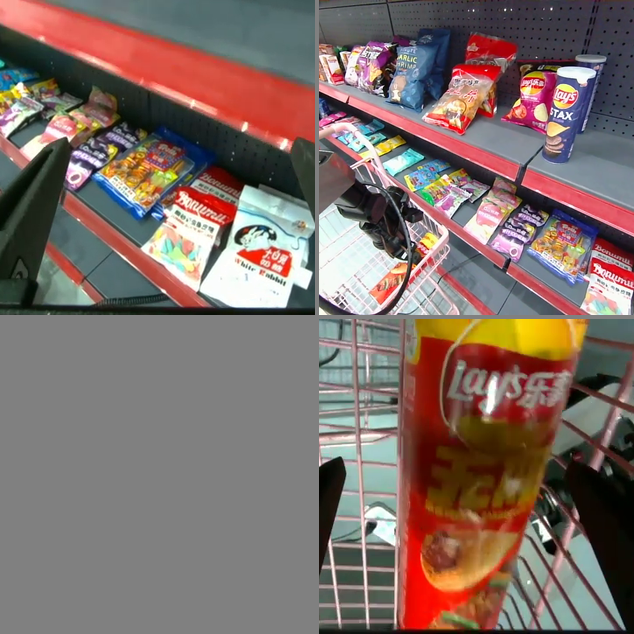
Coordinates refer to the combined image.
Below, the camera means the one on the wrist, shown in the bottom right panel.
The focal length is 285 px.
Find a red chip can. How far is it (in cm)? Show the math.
Position in the image: (476, 494)
Opposite edges: (405, 466), (542, 477)
Span in the image = √((542 − 405)² + (477 − 466)²) = 137 px
True span ≈ 5.9 cm
Distance from the camera = focal length × true span ÷ span in the image = 285 × 5.9 ÷ 137 = 12.3 cm
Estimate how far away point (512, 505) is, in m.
0.12
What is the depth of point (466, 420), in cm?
10.0
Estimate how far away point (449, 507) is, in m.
0.12
